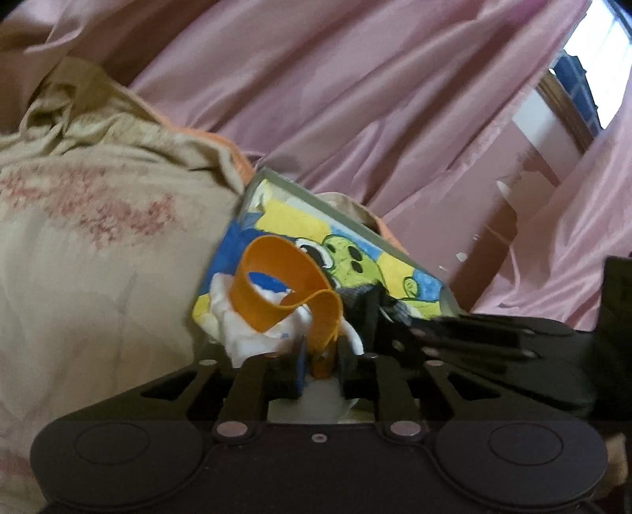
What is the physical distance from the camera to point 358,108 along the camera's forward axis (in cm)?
33.7

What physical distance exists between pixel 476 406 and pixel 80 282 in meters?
0.21

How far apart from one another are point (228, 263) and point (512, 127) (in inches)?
25.33

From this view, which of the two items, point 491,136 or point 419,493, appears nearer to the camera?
point 419,493

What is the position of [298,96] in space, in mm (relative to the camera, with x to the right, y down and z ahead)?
(-30, -248, 363)

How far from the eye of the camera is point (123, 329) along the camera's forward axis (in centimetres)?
14.5

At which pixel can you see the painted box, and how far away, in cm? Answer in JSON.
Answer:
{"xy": [403, 273], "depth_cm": 44.9}

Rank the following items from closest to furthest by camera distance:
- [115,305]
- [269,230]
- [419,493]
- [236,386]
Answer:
1. [419,493]
2. [236,386]
3. [115,305]
4. [269,230]

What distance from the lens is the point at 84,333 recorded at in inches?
4.91

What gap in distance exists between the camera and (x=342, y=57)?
13.52 inches

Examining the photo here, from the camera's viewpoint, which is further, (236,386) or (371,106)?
(371,106)

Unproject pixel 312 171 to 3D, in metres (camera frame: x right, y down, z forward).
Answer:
(-0.010, -0.144, 0.402)

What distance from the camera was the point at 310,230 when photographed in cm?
37.5

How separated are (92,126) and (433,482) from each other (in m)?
0.37

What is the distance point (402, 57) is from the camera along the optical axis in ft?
0.94

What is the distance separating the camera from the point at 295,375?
9.5 centimetres

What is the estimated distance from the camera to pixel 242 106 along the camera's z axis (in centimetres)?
33.7

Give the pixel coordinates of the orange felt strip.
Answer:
(284, 292)

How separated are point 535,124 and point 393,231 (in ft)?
1.48
